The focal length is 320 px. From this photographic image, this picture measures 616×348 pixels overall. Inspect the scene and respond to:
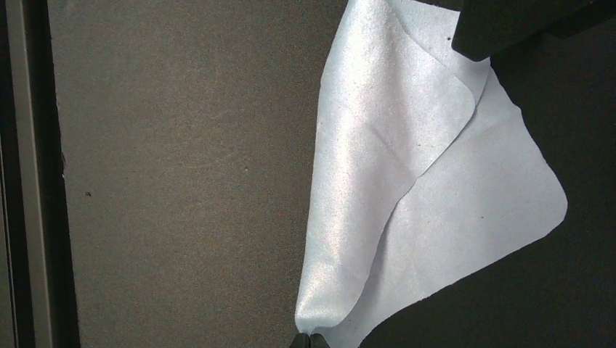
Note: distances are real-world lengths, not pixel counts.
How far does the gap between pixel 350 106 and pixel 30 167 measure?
0.149 metres

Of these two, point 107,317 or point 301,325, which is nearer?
point 301,325

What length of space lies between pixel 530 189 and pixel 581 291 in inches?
1.83

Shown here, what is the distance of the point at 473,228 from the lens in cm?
13.0

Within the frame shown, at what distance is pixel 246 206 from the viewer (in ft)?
0.451

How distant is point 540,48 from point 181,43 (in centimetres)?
15.2

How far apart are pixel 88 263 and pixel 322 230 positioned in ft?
0.362

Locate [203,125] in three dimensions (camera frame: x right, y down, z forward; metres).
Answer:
(-0.044, -0.022, 0.138)

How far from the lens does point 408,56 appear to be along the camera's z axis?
0.126 meters

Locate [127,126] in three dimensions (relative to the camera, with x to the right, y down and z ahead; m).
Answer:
(-0.080, -0.022, 0.141)

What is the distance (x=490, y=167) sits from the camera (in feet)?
0.425

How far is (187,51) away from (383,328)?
0.148 meters

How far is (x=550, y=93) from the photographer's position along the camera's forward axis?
128 millimetres

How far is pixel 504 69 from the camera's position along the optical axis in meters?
0.129

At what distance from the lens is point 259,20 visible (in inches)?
5.37

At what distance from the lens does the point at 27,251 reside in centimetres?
14.5

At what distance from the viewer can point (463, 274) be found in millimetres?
131

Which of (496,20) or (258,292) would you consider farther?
(258,292)

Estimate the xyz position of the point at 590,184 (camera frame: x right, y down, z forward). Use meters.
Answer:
(0.117, 0.004, 0.127)

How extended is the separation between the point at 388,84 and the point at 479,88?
0.039m

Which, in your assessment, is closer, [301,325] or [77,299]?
[301,325]
